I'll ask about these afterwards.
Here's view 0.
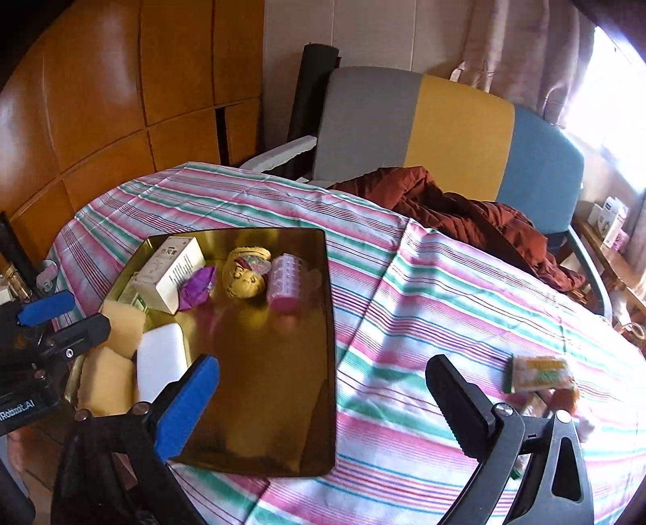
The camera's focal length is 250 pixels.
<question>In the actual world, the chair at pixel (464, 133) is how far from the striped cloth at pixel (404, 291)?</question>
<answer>The 3D distance between the chair at pixel (464, 133) and the striped cloth at pixel (404, 291) comes to 0.754 m.</answer>
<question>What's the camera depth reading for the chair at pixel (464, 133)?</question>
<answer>Seen from the camera, the chair at pixel (464, 133) lies at a depth of 0.663 m.</answer>
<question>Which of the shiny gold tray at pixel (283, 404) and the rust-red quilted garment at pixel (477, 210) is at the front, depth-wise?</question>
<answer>Between the shiny gold tray at pixel (283, 404) and the rust-red quilted garment at pixel (477, 210), the one more in the foreground is the shiny gold tray.</answer>
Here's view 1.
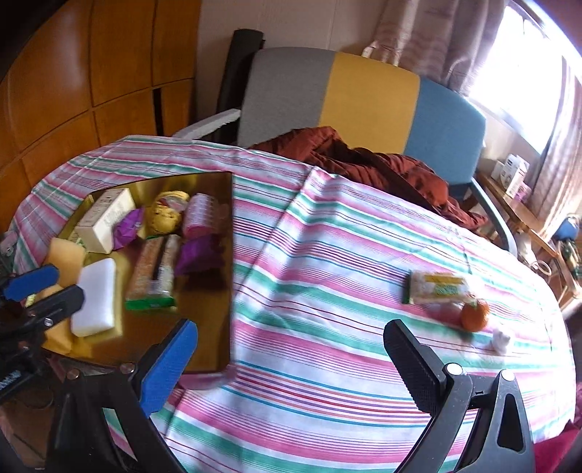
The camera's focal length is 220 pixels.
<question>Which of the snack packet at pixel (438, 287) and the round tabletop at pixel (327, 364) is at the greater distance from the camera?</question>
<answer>Of the snack packet at pixel (438, 287) and the round tabletop at pixel (327, 364), the more distant from the viewpoint is the snack packet.</answer>
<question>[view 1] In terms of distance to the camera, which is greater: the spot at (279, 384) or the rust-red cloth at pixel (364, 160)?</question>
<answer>For the spot at (279, 384) versus the rust-red cloth at pixel (364, 160), the deeper object is the rust-red cloth at pixel (364, 160).</answer>
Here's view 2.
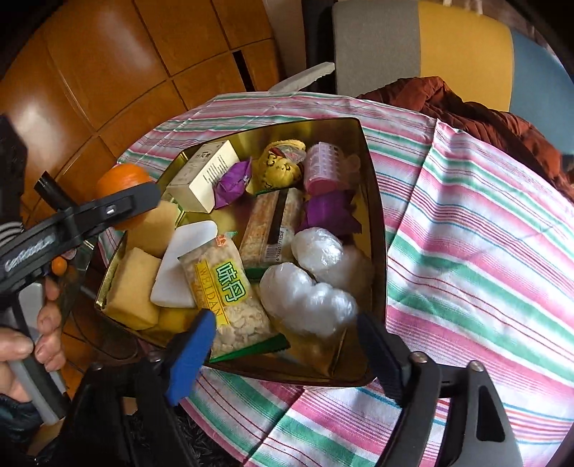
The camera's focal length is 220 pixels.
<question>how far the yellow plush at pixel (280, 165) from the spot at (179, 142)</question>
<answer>The real-world distance between the yellow plush at pixel (280, 165) and the spot at (179, 142) is approximately 0.420 m.</answer>
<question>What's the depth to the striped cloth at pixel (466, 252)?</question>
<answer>The striped cloth at pixel (466, 252) appears at a camera distance of 0.161 m.</answer>
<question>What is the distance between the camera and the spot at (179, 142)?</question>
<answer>The depth at the spot at (179, 142) is 0.478 m.</answer>
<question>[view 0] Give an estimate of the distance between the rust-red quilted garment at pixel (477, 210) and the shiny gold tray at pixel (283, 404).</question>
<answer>The rust-red quilted garment at pixel (477, 210) and the shiny gold tray at pixel (283, 404) are 0.544 m apart.</answer>
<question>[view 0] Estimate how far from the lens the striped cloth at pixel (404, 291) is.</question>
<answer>The range from the camera to the striped cloth at pixel (404, 291) is 0.330 m.</answer>
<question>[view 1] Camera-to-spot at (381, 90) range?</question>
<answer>The spot at (381, 90) lies at roughly 0.676 m from the camera.</answer>
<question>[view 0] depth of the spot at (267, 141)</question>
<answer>From the lens, the spot at (267, 141) is about 1.316 m away.</answer>
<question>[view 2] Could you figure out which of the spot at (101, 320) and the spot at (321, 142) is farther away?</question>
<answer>Of the spot at (101, 320) and the spot at (321, 142), the more remote from the camera is the spot at (101, 320).</answer>
